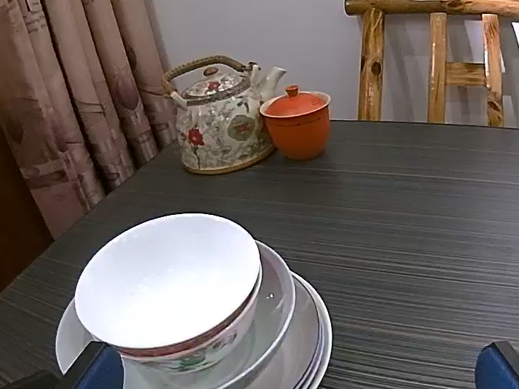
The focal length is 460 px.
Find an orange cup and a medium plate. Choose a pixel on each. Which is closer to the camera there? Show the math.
Orange cup: at (294, 117), depth ≈ 51.6 cm
Medium plate: at (323, 315), depth ≈ 27.6 cm
Depths: 27.6 < 51.6
Answer: medium plate
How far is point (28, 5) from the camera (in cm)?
68.1
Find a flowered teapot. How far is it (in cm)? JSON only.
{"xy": [221, 130], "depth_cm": 54.3}
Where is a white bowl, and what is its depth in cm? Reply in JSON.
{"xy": [177, 278], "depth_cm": 26.8}
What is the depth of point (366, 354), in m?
0.305
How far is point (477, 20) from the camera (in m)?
0.636
